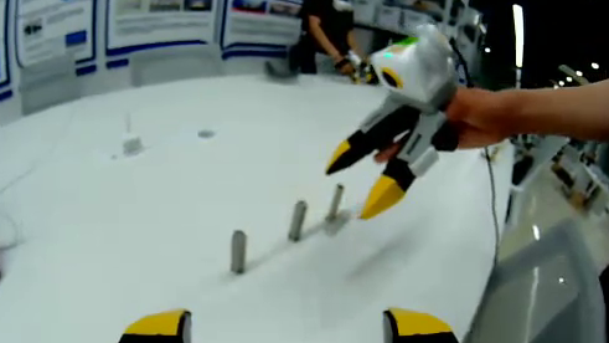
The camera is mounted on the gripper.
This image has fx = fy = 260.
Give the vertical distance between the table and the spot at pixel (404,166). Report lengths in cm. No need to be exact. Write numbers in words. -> fourteen centimetres
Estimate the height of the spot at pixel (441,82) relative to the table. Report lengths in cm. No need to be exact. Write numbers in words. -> twenty-three centimetres
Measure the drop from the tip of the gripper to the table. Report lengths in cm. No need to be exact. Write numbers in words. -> thirteen centimetres
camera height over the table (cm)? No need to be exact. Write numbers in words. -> twenty-four centimetres
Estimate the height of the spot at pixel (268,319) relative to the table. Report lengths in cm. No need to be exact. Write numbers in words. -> zero centimetres
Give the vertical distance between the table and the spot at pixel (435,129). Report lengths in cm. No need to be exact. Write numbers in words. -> eighteen centimetres
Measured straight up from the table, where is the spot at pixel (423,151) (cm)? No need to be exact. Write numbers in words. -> sixteen centimetres
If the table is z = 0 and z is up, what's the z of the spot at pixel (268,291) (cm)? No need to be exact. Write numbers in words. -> zero centimetres
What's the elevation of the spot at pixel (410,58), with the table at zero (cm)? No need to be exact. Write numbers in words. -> twenty-four centimetres
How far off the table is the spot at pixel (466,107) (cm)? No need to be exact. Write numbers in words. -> twenty-one centimetres
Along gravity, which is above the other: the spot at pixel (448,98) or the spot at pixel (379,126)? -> the spot at pixel (448,98)
